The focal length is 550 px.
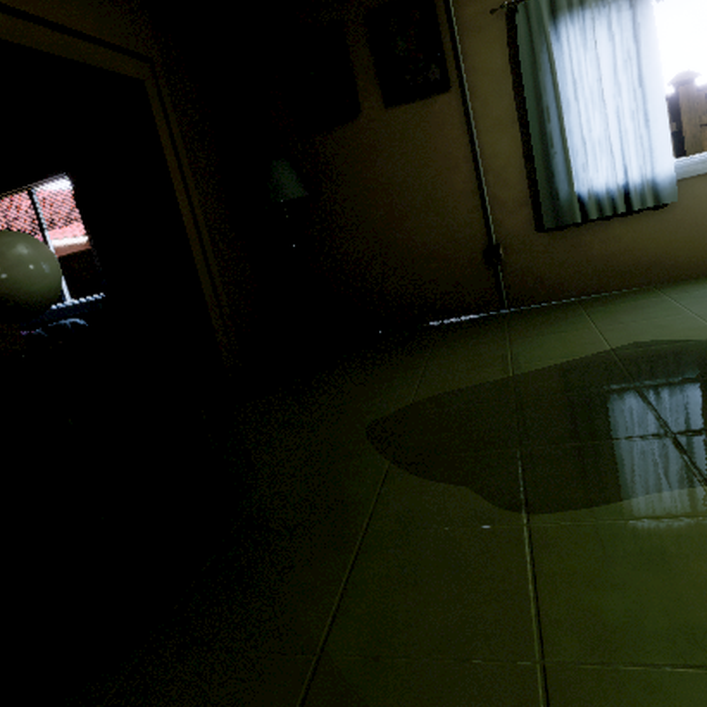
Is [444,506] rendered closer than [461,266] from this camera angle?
Yes

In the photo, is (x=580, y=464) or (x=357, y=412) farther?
(x=357, y=412)

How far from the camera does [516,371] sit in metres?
2.97

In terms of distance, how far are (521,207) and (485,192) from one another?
290 mm

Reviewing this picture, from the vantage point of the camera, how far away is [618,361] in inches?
110

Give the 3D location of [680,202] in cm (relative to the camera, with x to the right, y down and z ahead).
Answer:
(223, -105, 389)

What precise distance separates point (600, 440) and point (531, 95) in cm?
278

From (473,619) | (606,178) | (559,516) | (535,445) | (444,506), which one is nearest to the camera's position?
(473,619)

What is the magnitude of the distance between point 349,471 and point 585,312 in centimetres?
230

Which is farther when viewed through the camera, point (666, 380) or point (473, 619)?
point (666, 380)

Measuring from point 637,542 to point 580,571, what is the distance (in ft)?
0.62

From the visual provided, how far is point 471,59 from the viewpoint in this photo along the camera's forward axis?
3905 mm

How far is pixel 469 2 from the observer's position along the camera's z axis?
3802 millimetres

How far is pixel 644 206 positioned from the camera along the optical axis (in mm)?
3892

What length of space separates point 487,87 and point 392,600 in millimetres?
3647

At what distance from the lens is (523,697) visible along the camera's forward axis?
3.76 ft

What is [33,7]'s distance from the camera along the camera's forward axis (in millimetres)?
2505

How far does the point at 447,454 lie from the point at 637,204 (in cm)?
272

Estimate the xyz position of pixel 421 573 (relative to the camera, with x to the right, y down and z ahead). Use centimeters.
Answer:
(18, 60, 157)

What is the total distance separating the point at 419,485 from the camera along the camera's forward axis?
2.04 m

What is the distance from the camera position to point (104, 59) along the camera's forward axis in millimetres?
2969

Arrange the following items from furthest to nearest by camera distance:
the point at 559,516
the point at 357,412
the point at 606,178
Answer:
the point at 606,178 > the point at 357,412 > the point at 559,516

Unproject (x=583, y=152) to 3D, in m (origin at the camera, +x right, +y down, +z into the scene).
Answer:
(1.59, -1.40, 3.88)
